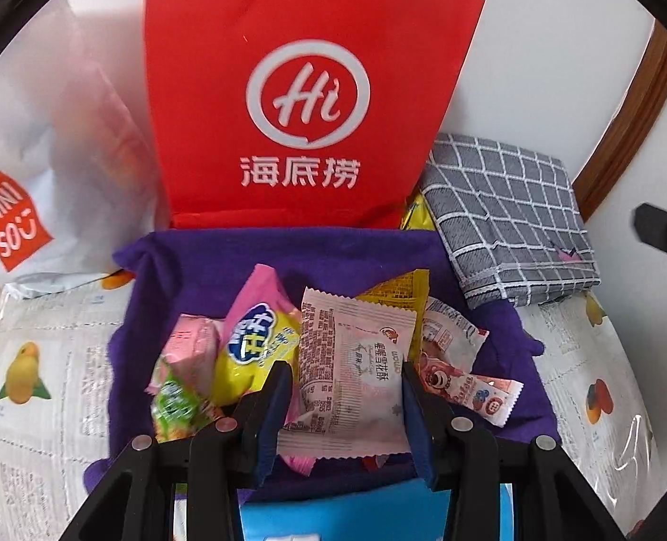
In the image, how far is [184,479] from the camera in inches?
2.29

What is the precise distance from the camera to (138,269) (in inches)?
8.09

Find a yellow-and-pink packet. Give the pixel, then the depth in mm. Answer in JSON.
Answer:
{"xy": [258, 340], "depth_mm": 157}

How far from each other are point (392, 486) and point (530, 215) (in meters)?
0.38

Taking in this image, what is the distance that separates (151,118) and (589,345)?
536 mm

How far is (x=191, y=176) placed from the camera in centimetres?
20.5

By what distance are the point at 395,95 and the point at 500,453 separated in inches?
8.62

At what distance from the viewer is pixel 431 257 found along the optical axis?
284 millimetres

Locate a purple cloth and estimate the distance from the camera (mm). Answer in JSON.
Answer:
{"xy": [196, 269], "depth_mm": 241}

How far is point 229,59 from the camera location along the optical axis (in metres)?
0.14

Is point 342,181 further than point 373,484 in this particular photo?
Yes

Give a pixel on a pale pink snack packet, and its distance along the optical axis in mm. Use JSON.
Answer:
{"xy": [348, 340], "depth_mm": 119}

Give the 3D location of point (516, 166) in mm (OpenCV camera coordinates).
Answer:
(268, -161, 352)

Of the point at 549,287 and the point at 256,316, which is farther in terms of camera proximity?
the point at 549,287

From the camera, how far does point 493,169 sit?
0.34 m

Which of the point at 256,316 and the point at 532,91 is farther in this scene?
the point at 532,91

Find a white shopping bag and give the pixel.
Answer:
(30, 179)

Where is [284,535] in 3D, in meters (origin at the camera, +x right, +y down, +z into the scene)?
(-0.024, 0.121, 0.092)

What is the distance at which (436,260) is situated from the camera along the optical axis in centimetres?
28.3

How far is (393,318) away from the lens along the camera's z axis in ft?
0.44

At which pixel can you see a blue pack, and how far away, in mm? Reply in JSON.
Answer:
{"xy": [372, 535], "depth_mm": 96}

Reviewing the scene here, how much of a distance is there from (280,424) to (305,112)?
0.19 meters

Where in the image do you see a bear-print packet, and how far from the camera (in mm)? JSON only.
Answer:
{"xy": [443, 373], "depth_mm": 195}
